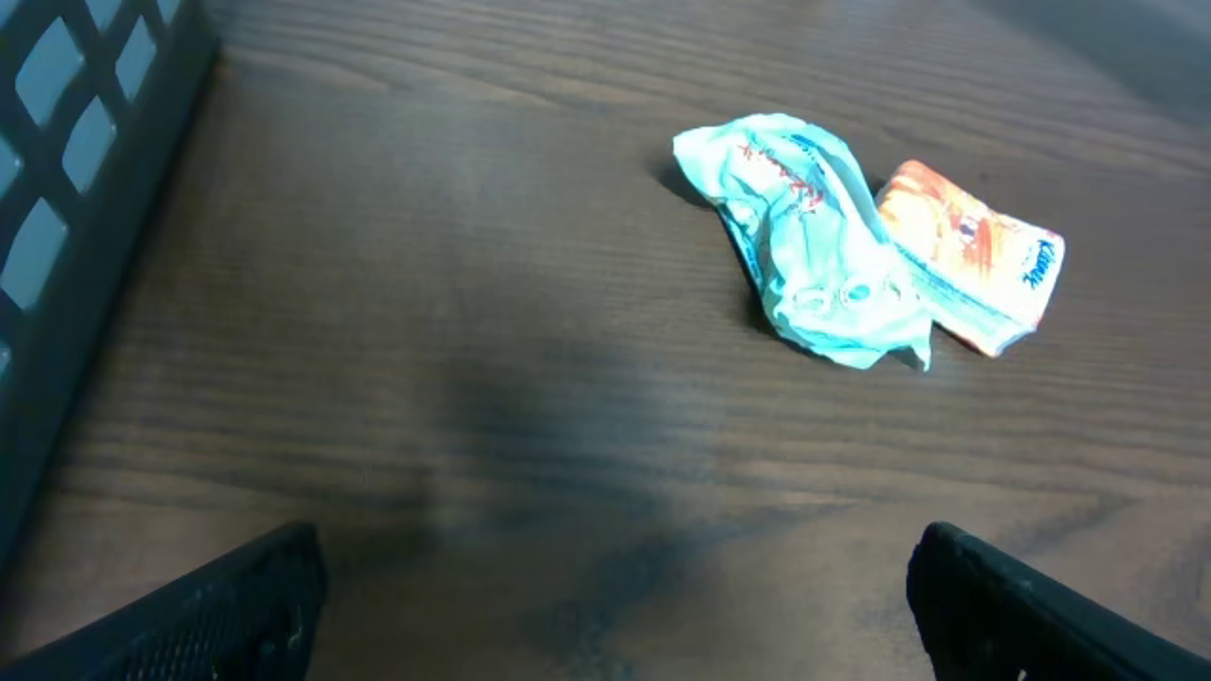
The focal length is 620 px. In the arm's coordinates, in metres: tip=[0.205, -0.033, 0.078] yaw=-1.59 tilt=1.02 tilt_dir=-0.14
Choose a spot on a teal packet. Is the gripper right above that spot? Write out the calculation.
Teal packet: pixel (771, 169)
Where the gripper would land: (546, 626)
Gap right in the image ≈ 0.069 m
Gap up in the image ≈ 0.150 m
Image right, in the arm's axes = (cos(yaw), sin(yaw)) = (cos(-1.59), sin(-1.59)) = (-0.019, -1.000)
Image up, in the arm's axes = (-sin(yaw), cos(yaw)) = (1.000, -0.019)
Move = gap right · image right + gap up · image up = 0.069 · (-0.019, -1.000) + 0.150 · (1.000, -0.019) = (0.149, -0.072) m
New position = tip + move = (0.205, -0.033) + (0.149, -0.072) = (0.354, -0.105) m
Length of the move = √(0.149² + (-0.072)²) = 0.165 m
Lined up (within 0.02 m)? 0.165 ≥ 0.02, so no
